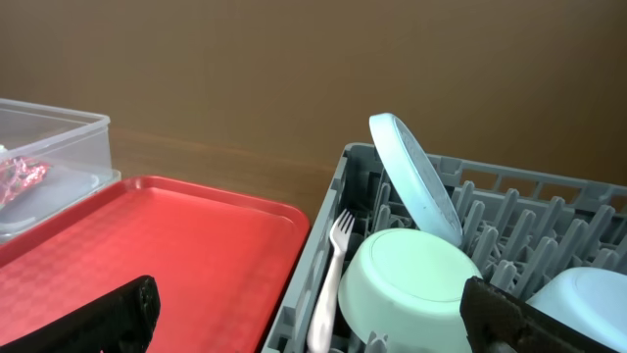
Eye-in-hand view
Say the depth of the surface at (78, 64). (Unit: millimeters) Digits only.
668
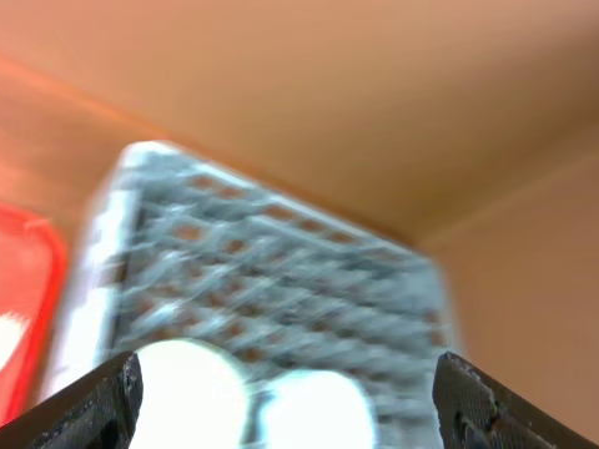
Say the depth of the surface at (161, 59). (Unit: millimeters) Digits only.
466
